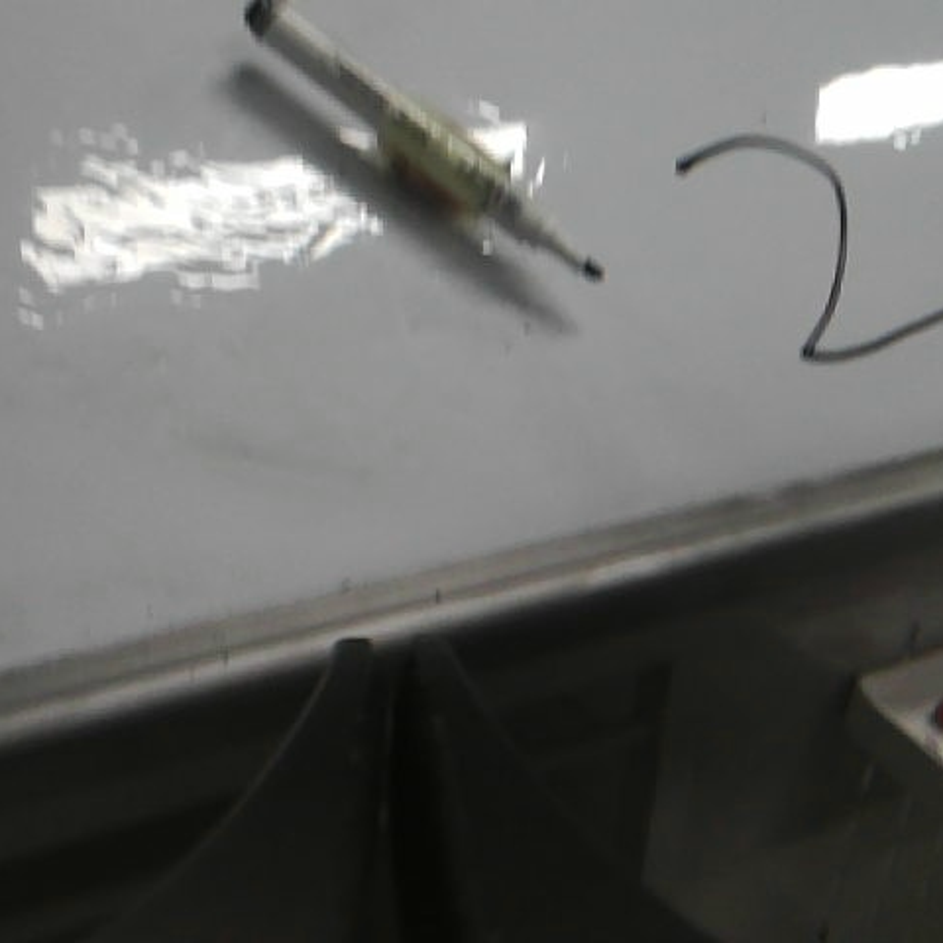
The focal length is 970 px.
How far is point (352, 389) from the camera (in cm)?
27.9
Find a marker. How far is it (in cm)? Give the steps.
Pixel: (425, 146)
Opposite edges: (401, 174), (443, 117)
Size in the image = sqrt((443 - 401)^2 + (174 - 117)^2) = 71 px
True size: about 2.1 cm
Depth = focal length * true size / size in the image = 970 * 2.1 / 71 = 28.7 cm
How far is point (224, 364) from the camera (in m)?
0.271
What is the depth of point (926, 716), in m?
0.441
